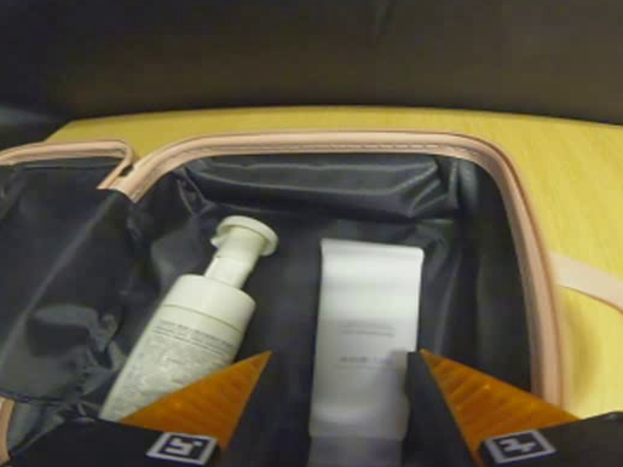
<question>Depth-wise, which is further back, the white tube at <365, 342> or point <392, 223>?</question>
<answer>Point <392, 223>.</answer>
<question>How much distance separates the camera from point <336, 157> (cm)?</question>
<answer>It's roughly 22.0 centimeters from the lens.</answer>
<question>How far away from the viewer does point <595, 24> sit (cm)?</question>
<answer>Depth: 18.9 centimeters.</answer>
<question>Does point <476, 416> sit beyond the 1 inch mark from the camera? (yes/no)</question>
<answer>yes</answer>
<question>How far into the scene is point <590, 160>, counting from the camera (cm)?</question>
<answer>26.7 centimeters, roughly.</answer>
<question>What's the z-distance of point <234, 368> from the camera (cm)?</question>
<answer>I'd estimate 12.9 centimeters.</answer>
